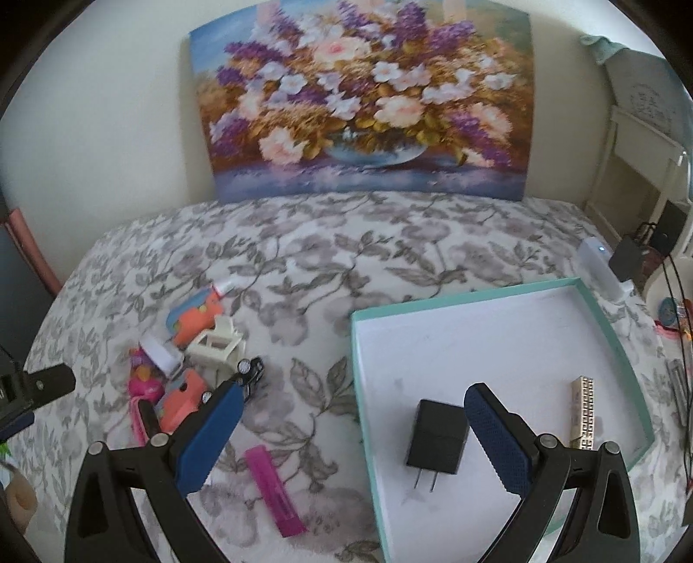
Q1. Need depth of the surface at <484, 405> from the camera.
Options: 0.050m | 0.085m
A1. 0.085m

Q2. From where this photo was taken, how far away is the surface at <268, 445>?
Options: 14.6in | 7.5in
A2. 7.5in

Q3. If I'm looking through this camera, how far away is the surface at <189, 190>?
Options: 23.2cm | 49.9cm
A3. 49.9cm

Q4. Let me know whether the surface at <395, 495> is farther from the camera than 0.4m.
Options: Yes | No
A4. No

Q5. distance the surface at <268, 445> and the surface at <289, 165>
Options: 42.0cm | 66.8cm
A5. 42.0cm

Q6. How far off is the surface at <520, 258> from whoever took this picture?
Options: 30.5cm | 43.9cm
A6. 30.5cm

